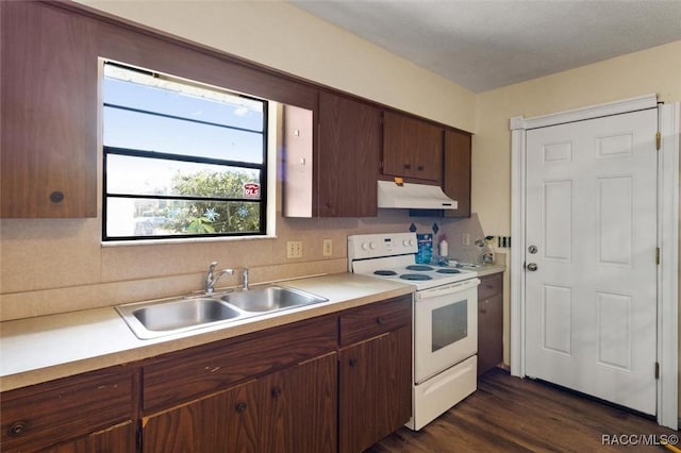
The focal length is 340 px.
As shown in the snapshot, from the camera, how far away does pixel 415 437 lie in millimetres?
2107

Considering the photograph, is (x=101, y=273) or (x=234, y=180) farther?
(x=234, y=180)

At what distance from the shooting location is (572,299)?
2672 mm

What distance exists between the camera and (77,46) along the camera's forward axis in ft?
4.13

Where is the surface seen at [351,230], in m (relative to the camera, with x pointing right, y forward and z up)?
(0.08, 2.58, -0.03)

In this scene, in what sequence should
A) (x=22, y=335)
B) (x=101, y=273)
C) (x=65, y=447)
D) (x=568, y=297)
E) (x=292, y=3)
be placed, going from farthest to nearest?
(x=568, y=297) > (x=292, y=3) > (x=101, y=273) > (x=22, y=335) > (x=65, y=447)

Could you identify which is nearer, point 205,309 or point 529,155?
point 205,309

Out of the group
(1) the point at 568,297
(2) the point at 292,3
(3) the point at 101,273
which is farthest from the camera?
(1) the point at 568,297

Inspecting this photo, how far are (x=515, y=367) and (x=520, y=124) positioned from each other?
6.83 ft

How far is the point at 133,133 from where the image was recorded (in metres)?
1.73

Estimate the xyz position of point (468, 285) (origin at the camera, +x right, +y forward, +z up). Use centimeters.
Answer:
(93, 248, -43)

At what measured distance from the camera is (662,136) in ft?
7.42

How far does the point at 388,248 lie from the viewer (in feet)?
9.11

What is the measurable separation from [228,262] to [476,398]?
2.07 meters

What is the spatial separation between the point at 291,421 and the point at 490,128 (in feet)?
9.51

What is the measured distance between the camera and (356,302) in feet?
5.85

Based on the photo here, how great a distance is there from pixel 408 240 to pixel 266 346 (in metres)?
1.81

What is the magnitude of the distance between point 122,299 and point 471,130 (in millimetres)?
3055

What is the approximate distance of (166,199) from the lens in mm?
1841

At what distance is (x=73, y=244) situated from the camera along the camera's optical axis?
1.47 meters

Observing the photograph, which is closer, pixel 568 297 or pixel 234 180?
pixel 234 180

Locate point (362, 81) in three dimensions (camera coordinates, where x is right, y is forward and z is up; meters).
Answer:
(0.15, 2.29, 0.97)

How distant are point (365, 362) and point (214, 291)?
899 mm
